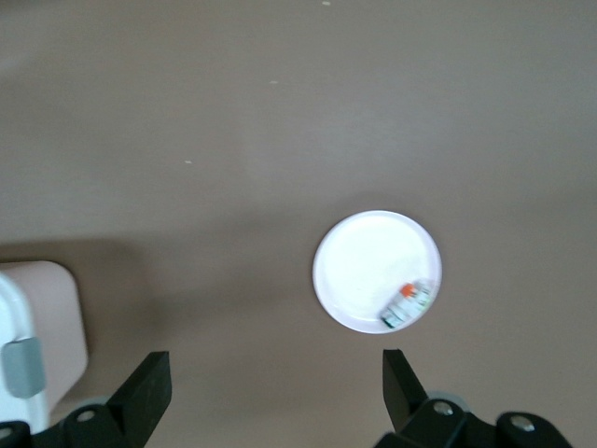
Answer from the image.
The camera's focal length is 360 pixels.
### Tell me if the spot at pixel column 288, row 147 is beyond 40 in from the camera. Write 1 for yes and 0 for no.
0

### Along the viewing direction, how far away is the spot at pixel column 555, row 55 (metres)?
roughly 0.504 m

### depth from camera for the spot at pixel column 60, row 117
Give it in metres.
roughly 0.513 m

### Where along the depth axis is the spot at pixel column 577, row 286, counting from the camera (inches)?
roughly 21.6 in

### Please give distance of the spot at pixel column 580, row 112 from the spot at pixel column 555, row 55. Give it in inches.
roughly 3.5 in

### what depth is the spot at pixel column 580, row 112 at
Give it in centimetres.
roughly 51.4 cm

